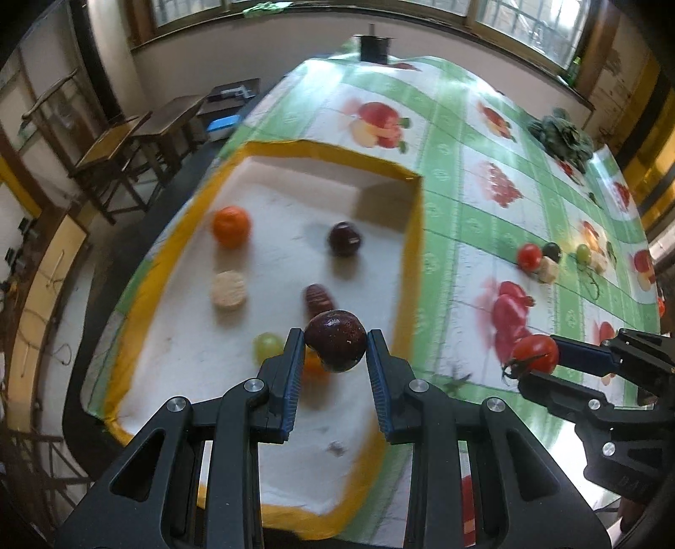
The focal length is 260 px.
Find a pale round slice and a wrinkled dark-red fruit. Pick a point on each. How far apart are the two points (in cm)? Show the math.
Pale round slice: at (228, 288), depth ≈ 19.2 cm
Wrinkled dark-red fruit: at (318, 297), depth ≈ 19.2 cm
Difference across the image ≈ 7.1 cm
Depth difference = 19.2 - 19.2 = 0.0 cm
Straight-line distance = √(difference across the image² + depth difference²) = √(7.1² + 0.0²) = 7.1 cm
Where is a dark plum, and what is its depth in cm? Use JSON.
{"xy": [335, 346], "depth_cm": 11.2}
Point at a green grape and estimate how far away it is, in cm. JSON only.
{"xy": [267, 345], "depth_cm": 17.2}
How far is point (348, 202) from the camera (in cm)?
25.1
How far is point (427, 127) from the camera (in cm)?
31.2
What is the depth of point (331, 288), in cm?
21.3
